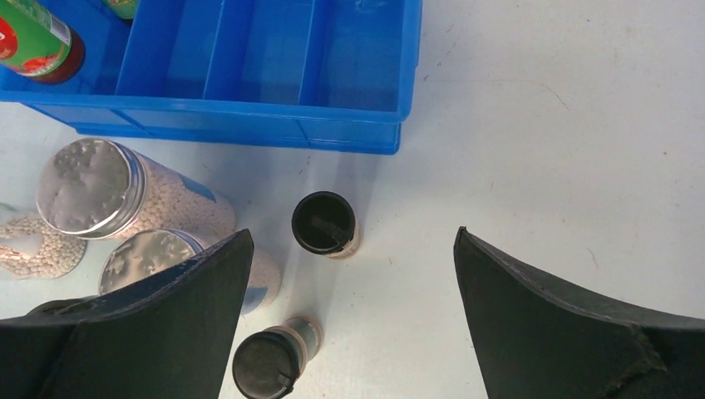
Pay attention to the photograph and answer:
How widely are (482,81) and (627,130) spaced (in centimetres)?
14.1

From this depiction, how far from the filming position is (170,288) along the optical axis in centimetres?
8.6

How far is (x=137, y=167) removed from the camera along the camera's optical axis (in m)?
0.207

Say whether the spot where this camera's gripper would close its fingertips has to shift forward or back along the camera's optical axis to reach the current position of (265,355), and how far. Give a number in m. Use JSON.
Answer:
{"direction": "forward", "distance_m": 0.065}

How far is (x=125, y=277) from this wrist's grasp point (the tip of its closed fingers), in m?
0.127

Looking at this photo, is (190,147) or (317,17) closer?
(317,17)

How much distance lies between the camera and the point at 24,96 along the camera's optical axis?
0.950ft

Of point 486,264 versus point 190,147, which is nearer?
point 486,264

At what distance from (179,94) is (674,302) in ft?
1.634

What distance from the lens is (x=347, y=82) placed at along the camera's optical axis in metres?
0.362

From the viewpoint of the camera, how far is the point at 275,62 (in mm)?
372

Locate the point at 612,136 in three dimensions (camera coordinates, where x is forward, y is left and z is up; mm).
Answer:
(333, -241, 59)

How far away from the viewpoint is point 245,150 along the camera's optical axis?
14.04 inches

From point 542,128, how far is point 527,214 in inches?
3.36

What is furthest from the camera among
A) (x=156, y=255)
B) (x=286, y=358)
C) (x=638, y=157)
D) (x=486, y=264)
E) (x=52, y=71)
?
(x=638, y=157)

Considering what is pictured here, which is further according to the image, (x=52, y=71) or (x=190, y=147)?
(x=190, y=147)

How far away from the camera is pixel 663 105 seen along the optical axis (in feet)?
1.101

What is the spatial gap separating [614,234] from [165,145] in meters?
0.436

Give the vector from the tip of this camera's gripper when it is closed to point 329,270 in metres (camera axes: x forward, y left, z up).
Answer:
(0.176, 0.022, -0.048)

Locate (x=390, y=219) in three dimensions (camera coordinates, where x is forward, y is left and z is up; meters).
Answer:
(0.332, -0.032, -0.018)

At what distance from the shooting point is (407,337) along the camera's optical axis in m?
0.309

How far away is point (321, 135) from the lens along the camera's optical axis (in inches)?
12.55

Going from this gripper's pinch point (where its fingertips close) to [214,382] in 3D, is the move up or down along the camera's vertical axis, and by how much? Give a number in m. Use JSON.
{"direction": "down", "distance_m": 0.039}

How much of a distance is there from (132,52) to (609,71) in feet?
1.487

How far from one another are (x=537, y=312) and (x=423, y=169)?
0.264 meters

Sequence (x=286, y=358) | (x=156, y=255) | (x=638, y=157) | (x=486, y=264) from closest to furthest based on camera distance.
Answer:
(x=486, y=264) → (x=156, y=255) → (x=286, y=358) → (x=638, y=157)

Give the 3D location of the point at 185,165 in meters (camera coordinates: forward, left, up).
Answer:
(0.358, 0.170, 0.035)
